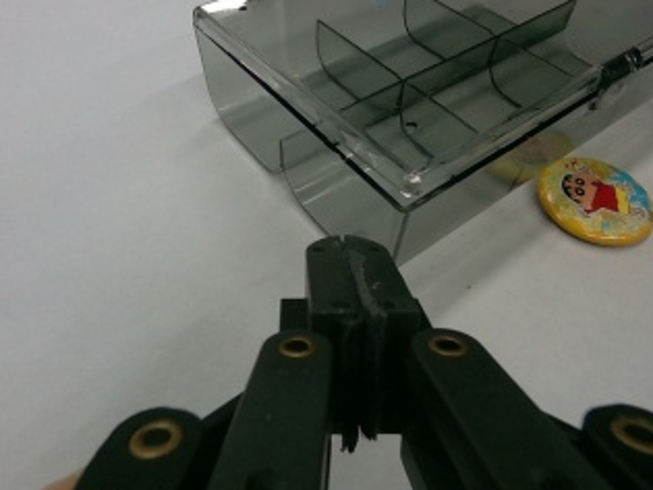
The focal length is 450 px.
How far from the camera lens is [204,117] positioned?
0.696ft

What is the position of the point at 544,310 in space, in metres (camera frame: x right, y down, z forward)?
(0.074, 0.022, 0.157)

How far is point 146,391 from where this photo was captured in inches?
5.34

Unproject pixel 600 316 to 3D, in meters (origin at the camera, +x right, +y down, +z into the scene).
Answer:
(0.093, 0.024, 0.157)

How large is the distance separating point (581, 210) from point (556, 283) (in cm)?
3.3

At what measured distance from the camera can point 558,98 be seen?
14.2cm

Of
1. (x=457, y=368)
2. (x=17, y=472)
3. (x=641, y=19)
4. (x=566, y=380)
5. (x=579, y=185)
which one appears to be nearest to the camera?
(x=457, y=368)

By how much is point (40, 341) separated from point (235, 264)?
6.9 centimetres

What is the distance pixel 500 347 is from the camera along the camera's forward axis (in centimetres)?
14.9

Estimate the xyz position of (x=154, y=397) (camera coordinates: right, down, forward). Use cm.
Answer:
(-5.3, 4.6, 13.5)

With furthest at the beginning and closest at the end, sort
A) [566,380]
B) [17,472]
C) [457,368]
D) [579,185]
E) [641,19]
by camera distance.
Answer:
[641,19] → [579,185] → [566,380] → [17,472] → [457,368]

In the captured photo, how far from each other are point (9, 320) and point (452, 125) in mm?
192

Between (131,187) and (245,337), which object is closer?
(245,337)

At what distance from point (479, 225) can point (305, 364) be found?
0.13 metres

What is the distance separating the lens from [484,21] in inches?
10.47

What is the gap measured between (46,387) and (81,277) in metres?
0.04

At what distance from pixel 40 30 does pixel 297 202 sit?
202 mm

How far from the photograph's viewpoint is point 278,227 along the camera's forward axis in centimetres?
17.5

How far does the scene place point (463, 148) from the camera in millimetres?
131

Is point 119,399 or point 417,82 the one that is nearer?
point 119,399

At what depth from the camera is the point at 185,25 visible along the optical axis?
0.26 m

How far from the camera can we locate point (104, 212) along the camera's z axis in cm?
17.6

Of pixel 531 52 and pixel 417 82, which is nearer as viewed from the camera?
pixel 417 82
